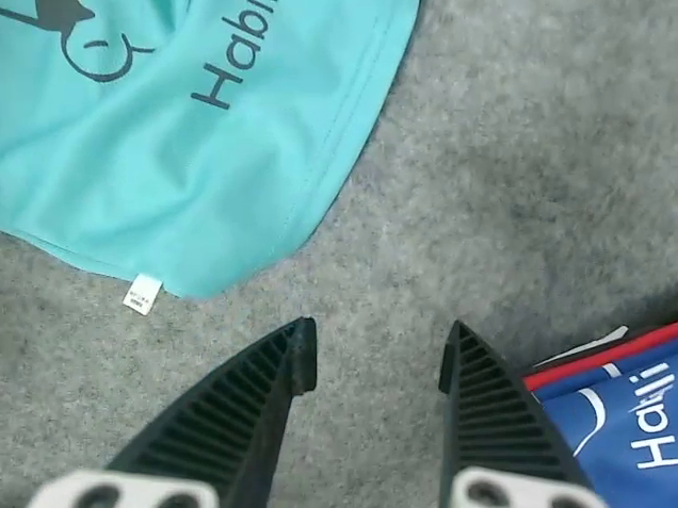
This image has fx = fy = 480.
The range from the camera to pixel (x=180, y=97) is 22.6 cm.
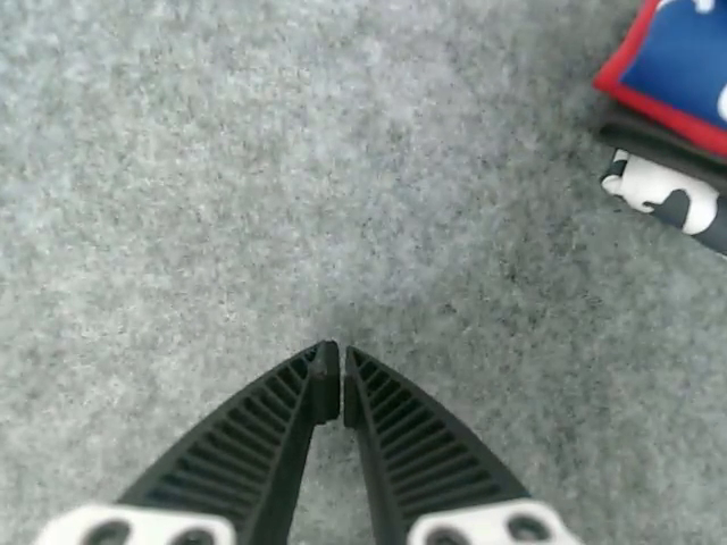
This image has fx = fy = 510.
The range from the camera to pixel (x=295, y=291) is 13.6 cm.
